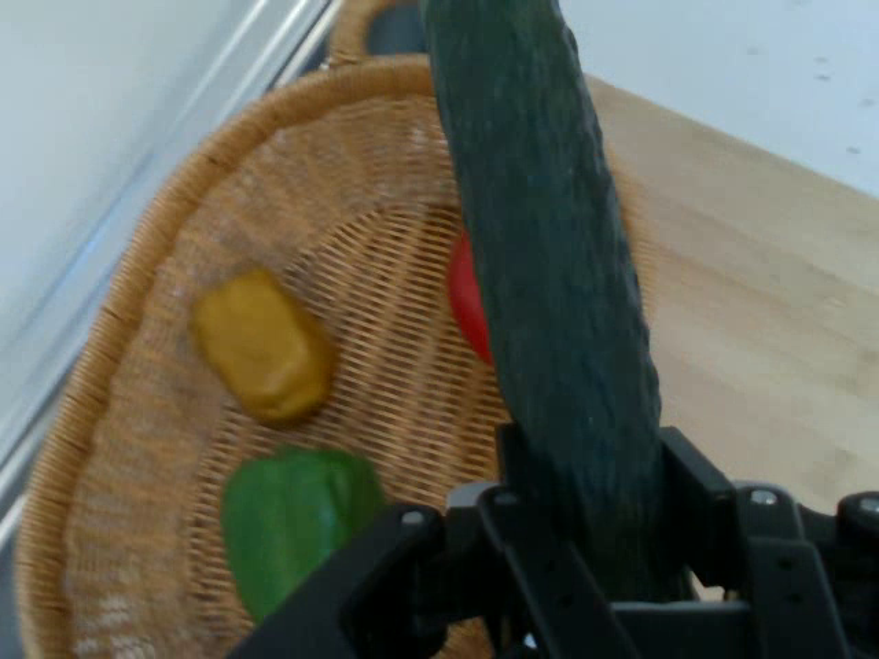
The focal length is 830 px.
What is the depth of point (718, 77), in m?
0.471
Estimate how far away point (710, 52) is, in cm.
47.7
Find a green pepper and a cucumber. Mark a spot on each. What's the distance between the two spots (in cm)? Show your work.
Green pepper: at (294, 504), depth ≈ 36.6 cm
Cucumber: at (578, 380), depth ≈ 15.8 cm
Difference in the image plane ≈ 11.3 cm
Depth difference = 36.6 - 15.8 = 20.8 cm
Straight-line distance = √(difference in the image plane² + depth difference²) = √(11.3² + 20.8²) = 23.7 cm
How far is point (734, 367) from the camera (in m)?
0.407
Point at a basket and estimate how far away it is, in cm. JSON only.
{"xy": [324, 186], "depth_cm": 47.1}
